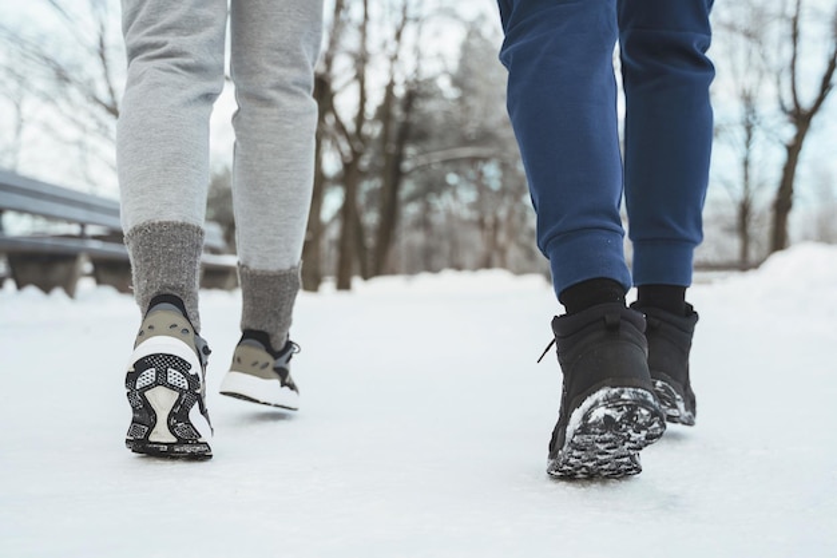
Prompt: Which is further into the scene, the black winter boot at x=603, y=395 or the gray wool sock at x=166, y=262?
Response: The gray wool sock

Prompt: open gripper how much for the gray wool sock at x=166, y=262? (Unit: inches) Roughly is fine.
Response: About 3 inches

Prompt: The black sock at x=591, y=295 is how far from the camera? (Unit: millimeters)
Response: About 1217 millimeters

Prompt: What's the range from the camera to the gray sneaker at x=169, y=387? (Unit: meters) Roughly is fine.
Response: About 1.24 meters

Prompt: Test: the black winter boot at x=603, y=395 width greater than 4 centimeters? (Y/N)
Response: Y

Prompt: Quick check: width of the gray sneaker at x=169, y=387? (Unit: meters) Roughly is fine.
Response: About 0.08 meters

